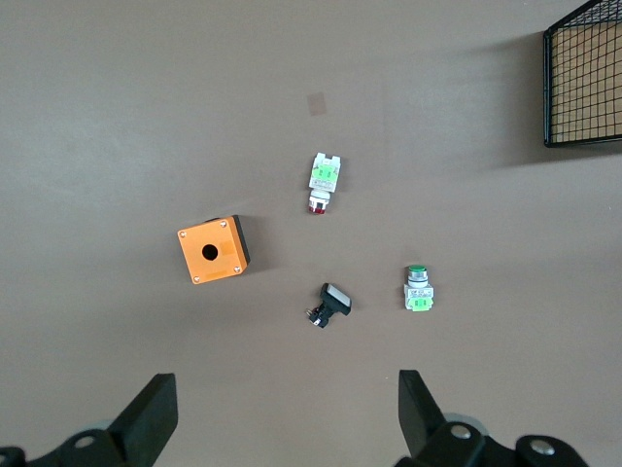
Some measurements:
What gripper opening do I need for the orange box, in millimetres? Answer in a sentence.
I'd estimate 82 mm.
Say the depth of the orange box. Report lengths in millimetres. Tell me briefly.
Somewhere near 517 mm.
